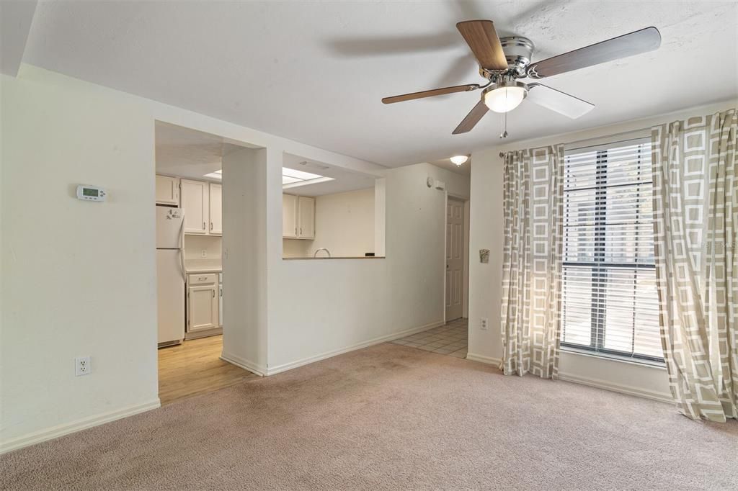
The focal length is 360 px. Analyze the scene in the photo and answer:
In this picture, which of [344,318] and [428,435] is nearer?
[428,435]

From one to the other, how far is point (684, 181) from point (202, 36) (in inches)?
135

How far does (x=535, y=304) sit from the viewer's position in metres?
3.44

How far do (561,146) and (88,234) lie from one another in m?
3.87

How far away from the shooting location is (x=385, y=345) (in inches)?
180

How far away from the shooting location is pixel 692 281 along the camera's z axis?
2.67 metres

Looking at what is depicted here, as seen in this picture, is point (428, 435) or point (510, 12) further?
point (428, 435)

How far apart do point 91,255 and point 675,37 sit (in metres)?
3.65

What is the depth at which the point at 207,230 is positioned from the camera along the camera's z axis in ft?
16.9

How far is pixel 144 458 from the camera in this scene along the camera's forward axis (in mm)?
2057

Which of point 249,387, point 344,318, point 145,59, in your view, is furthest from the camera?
point 344,318

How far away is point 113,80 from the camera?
2.34m

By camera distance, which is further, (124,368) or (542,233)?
(542,233)

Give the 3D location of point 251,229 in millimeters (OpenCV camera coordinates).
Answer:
(-1181, -163, 3592)

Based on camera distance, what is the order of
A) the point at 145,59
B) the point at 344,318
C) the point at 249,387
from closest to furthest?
the point at 145,59
the point at 249,387
the point at 344,318

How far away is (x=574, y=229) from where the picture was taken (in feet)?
11.0

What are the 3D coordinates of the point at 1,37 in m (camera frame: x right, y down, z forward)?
(-1.75, -1.00, 1.71)

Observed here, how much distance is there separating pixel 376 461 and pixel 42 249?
240 centimetres

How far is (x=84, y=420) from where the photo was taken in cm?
237

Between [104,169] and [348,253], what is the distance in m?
4.02

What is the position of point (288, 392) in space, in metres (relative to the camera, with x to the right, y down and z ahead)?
(-0.68, 1.23, 3.02)

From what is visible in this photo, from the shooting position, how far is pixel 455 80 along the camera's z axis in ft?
7.57

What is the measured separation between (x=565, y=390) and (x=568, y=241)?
1.33m
